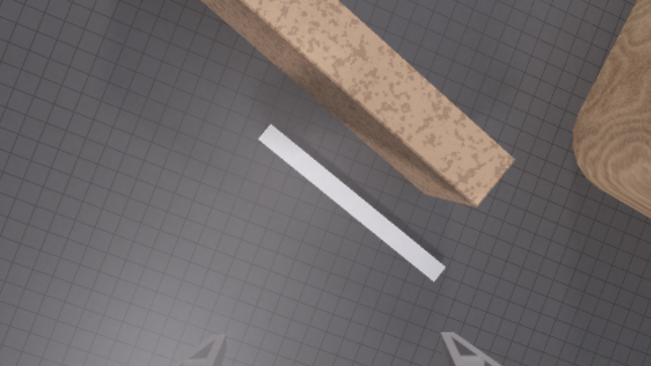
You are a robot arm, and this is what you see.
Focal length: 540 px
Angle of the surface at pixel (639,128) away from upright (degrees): 0
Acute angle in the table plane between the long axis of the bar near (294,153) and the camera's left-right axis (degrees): 39
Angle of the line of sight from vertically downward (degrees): 7
